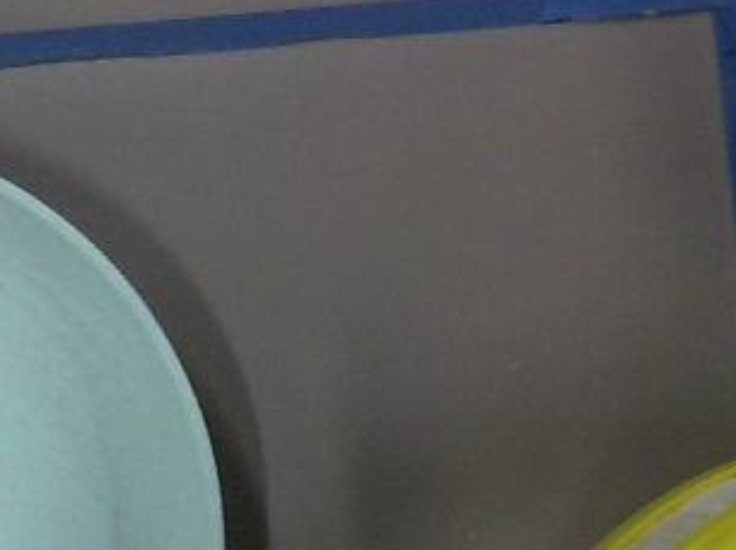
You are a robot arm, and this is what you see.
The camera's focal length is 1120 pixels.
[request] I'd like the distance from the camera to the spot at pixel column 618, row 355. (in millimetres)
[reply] 294
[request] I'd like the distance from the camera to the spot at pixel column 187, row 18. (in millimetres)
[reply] 303
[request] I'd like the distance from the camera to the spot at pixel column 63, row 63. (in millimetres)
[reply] 301
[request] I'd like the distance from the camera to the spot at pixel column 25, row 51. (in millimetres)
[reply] 301
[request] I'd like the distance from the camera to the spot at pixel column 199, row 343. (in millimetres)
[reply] 291
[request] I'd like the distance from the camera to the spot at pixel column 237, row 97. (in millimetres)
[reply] 301
